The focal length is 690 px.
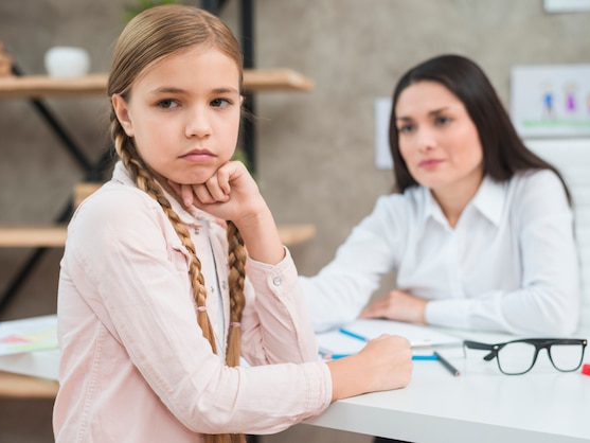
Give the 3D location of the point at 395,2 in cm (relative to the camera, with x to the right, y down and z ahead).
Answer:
(33, -71, 224)

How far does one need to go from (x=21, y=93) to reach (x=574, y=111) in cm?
172

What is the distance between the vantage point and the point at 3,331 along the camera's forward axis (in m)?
1.17

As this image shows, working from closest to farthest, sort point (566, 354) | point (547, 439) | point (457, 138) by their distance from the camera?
point (547, 439) → point (566, 354) → point (457, 138)

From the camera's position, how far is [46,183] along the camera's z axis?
248 cm

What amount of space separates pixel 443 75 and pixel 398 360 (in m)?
0.81

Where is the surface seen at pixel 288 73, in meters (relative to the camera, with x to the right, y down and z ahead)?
(-0.02, -0.42, 1.96)

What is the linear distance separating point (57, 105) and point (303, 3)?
3.09 ft

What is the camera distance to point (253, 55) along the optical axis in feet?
7.65

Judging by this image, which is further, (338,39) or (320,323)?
(338,39)

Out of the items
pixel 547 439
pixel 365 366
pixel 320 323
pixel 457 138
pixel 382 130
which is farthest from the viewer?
pixel 382 130

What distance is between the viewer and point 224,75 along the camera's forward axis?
2.89 ft

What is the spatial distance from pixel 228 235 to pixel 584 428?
1.70 ft

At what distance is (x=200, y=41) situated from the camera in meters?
0.87

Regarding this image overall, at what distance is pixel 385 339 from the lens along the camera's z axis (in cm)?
92

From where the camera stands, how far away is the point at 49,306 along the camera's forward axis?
8.21 ft

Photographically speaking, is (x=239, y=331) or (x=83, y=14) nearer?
(x=239, y=331)

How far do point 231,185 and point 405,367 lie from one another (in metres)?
0.34

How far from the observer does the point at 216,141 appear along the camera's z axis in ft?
2.89

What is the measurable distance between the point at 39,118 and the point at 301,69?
0.96 meters

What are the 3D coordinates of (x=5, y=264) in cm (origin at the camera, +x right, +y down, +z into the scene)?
(-105, 16, 252)

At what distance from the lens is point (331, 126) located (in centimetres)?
231

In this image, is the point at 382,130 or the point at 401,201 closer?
the point at 401,201
